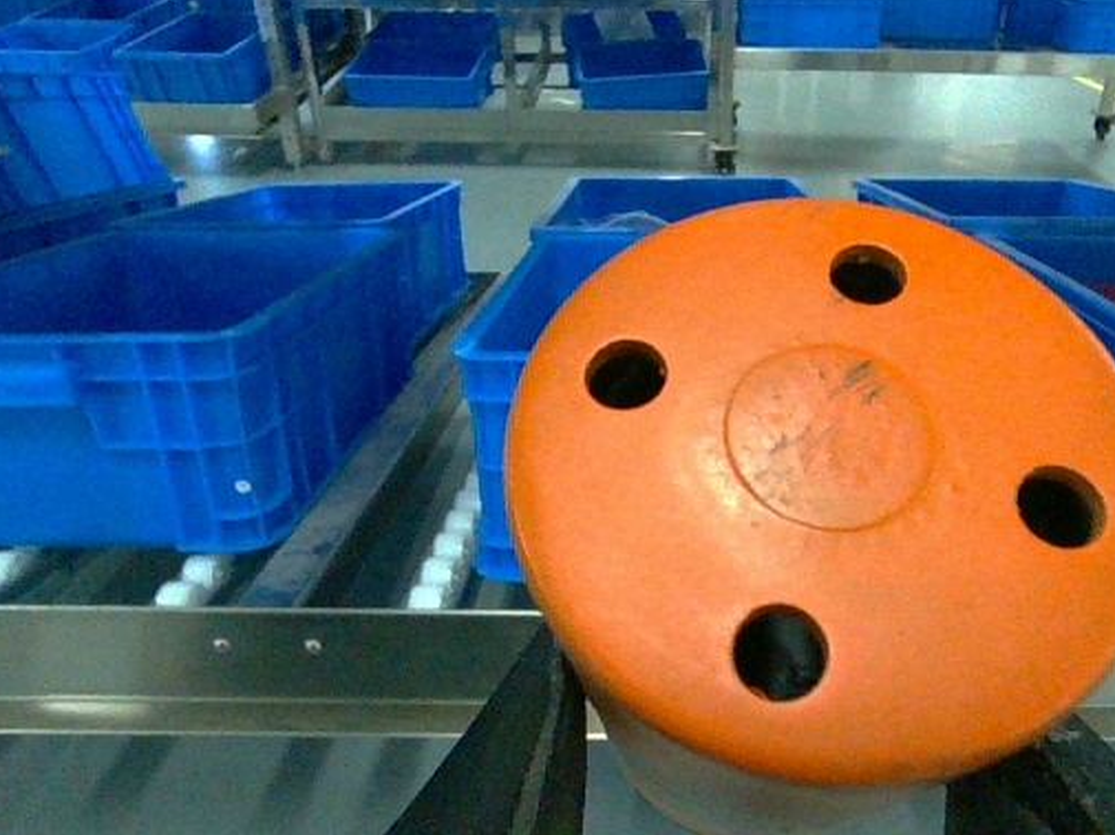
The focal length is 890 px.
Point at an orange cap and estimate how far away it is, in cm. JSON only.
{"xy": [833, 482], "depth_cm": 6.6}
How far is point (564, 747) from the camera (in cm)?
8.0
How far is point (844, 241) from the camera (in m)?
0.073
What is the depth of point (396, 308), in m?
0.948
